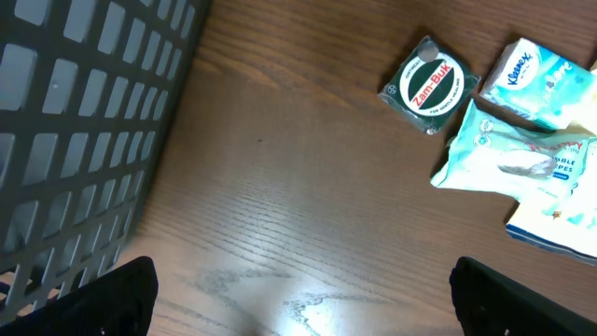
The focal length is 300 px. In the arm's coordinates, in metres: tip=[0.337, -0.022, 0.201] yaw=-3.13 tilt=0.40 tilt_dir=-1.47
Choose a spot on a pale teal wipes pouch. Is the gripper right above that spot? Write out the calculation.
Pale teal wipes pouch: pixel (520, 163)
Spot straight below the gripper: (307, 189)
Gap right in the image ≈ 0.182 m
Gap up in the image ≈ 0.031 m
Image right, in the arm's axes = (cos(yaw), sin(yaw)) = (cos(-3.13), sin(-3.13)) = (-1.000, -0.012)
Image up, in the arm's axes = (-sin(yaw), cos(yaw)) = (0.012, -1.000)
Move = gap right * image right + gap up * image up = 0.182 * (-1.000, -0.012) + 0.031 * (0.012, -1.000) = (-0.182, -0.033) m
New position = tip + move = (0.337, -0.022) + (-0.182, -0.033) = (0.155, -0.055) m
Distance to move = sqrt((-0.182)^2 + (-0.033)^2) = 0.185 m
Lined up (within 0.02 m)? 0.185 >= 0.02, so no
